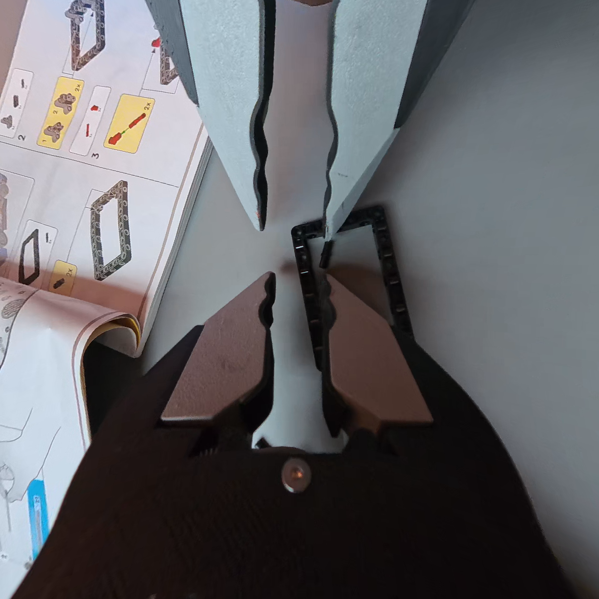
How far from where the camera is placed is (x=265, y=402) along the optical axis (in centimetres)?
7.3

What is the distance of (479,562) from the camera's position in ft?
0.13

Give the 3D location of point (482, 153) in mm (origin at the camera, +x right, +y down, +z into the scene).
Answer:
(105, -83, 144)

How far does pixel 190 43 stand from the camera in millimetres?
82

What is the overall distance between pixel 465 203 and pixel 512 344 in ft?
0.27

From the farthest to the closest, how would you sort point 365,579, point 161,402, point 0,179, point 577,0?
1. point 0,179
2. point 577,0
3. point 161,402
4. point 365,579

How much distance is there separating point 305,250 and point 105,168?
0.16 m

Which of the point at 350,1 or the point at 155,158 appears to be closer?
the point at 350,1

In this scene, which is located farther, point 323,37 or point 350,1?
point 323,37

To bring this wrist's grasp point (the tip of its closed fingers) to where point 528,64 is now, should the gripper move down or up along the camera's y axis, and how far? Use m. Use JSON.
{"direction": "up", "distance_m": 0.118}

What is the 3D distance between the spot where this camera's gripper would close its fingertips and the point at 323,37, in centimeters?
15.8

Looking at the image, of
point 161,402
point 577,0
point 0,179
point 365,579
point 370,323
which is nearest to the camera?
point 365,579

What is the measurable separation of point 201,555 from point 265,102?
0.13 meters

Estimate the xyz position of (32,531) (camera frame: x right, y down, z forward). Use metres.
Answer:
(-0.172, 0.149, 0.162)

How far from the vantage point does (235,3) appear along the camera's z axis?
7.4 cm

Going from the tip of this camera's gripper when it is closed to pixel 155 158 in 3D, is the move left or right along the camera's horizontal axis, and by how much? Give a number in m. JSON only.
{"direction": "left", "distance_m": 0.101}

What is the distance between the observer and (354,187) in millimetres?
112

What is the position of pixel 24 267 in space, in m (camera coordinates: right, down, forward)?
(-0.207, -0.024, 0.189)

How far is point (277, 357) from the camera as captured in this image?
6.16 inches

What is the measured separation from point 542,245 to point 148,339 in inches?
9.65

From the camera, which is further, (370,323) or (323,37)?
(323,37)

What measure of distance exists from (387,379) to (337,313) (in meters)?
0.03

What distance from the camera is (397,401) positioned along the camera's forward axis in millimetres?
68

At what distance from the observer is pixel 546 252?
135 mm

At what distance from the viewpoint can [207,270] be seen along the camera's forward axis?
16.9 cm

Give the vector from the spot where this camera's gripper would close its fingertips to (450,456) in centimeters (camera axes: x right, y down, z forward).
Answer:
(3.4, 5.0, -9.6)
